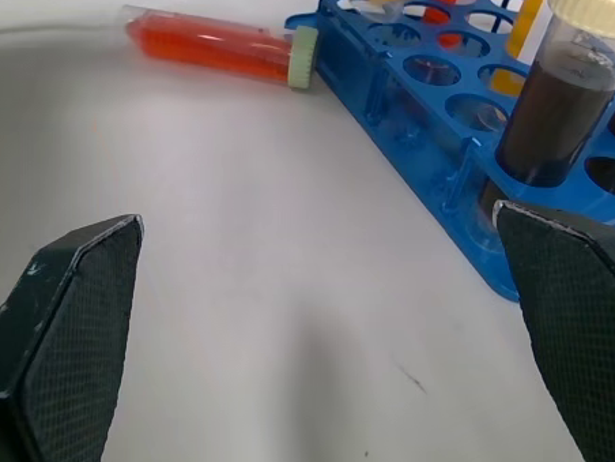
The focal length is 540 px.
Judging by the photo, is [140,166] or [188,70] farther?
[188,70]

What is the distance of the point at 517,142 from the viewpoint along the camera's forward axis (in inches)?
7.91

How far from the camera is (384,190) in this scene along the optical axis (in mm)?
258

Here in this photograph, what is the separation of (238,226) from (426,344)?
8.7cm

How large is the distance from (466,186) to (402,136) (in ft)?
0.151

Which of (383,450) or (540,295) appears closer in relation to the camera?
(540,295)

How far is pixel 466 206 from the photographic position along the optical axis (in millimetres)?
235

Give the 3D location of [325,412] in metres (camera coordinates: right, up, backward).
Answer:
(0.005, -0.058, -0.177)

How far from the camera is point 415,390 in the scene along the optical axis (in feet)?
0.612

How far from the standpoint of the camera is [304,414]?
175mm

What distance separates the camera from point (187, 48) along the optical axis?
0.290m

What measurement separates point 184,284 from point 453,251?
0.115 metres

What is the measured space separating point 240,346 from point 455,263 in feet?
0.327

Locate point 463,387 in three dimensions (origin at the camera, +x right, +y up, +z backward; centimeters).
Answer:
(5.3, -5.3, -19.0)

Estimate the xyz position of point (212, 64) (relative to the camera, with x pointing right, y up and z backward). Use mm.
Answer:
(-54, 94, -296)

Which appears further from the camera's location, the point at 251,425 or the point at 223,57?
the point at 223,57

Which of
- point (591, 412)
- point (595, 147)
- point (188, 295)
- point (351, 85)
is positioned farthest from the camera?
point (351, 85)

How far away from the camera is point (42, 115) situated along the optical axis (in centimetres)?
25.7

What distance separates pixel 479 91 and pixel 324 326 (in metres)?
0.130

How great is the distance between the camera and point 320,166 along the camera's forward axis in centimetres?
26.3

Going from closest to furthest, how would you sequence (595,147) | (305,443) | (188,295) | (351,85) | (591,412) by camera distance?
(591,412) → (305,443) → (188,295) → (595,147) → (351,85)

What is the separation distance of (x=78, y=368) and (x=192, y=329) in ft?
0.401

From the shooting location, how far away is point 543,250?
0.088m
